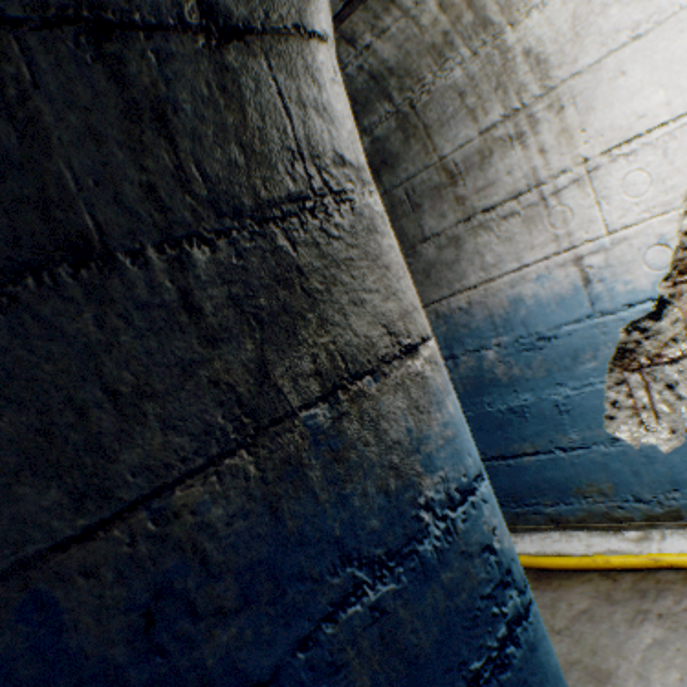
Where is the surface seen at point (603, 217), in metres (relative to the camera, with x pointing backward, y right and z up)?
(-2.84, 1.13, 0.53)

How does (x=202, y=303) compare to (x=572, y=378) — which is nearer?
(x=202, y=303)

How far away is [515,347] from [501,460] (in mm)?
705

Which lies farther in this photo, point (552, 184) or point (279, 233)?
point (552, 184)

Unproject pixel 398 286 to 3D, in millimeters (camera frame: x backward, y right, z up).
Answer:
(-1301, 110, 112)

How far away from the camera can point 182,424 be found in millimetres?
840

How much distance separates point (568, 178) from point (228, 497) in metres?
2.52

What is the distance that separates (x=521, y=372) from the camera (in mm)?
3269

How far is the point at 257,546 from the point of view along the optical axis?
0.87 metres

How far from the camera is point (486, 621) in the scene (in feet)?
3.99

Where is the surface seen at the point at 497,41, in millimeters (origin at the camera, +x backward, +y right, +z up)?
(-2835, 641, 1278)

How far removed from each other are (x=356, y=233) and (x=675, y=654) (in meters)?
2.21

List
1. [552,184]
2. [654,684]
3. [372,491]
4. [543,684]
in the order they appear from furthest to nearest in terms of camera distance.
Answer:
1. [552,184]
2. [654,684]
3. [543,684]
4. [372,491]

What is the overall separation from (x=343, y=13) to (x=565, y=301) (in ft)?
5.46

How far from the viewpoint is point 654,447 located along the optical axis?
2.95 metres

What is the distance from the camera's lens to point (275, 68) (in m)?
1.18

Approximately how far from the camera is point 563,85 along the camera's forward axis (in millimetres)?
2792

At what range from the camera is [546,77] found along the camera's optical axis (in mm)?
2812

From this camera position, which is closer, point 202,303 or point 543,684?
point 202,303

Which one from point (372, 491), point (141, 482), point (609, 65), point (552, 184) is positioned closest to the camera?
point (141, 482)

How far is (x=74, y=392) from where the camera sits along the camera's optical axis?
741mm

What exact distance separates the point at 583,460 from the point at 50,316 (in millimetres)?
3009

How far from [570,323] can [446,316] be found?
674 millimetres
